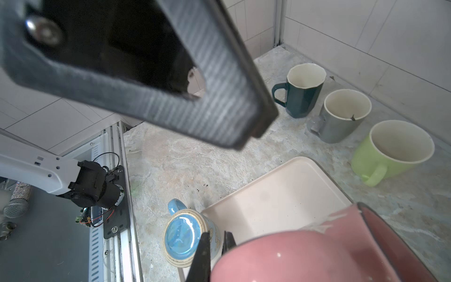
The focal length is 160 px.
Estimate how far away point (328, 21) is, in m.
0.47
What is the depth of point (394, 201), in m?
0.32
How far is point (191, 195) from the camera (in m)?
0.42
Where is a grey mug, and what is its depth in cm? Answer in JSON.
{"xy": [342, 122], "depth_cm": 32.0}
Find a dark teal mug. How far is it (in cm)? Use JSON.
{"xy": [301, 97], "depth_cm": 38.3}
